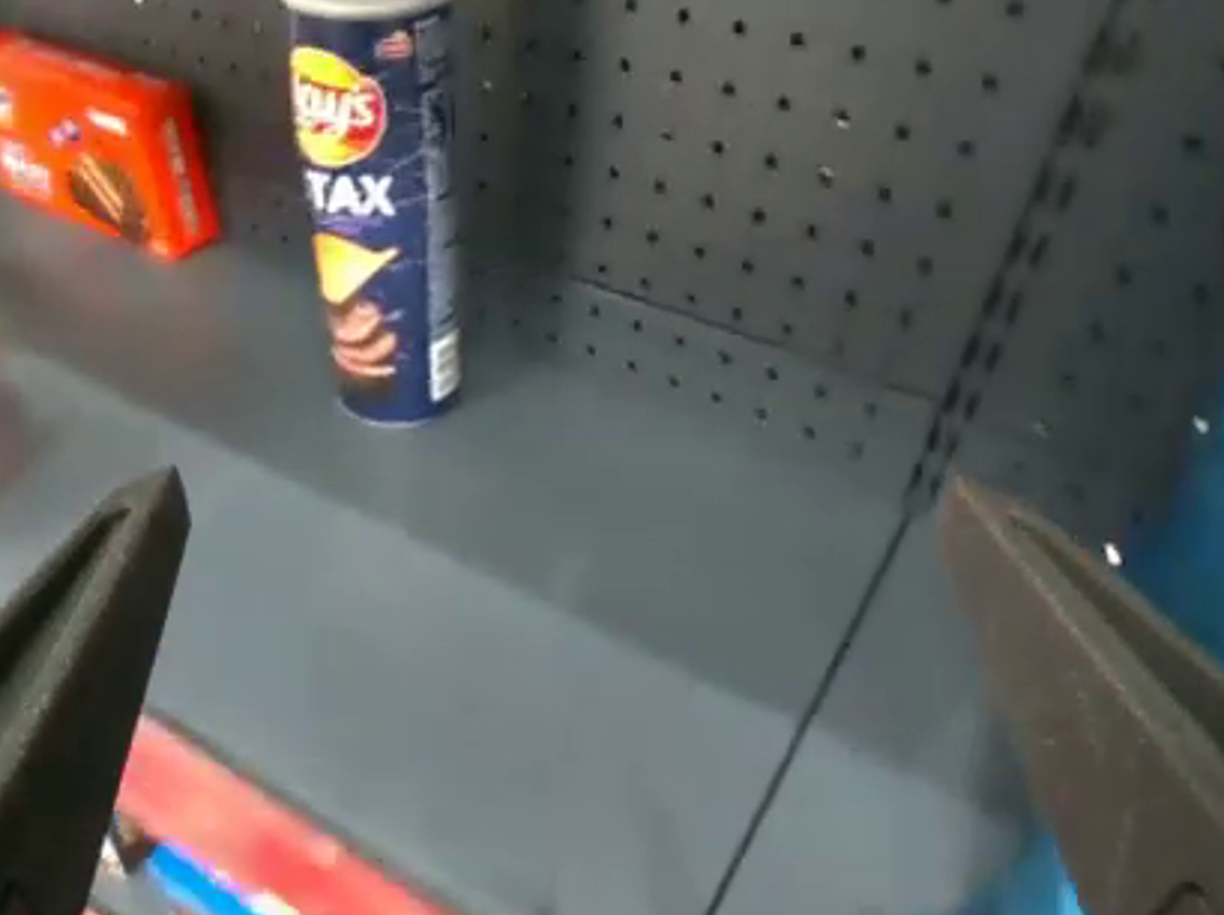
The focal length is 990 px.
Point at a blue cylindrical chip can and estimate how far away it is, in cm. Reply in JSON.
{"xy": [372, 88], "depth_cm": 38.1}
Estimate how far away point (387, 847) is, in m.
0.344
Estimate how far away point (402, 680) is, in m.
0.392
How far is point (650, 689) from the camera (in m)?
0.390
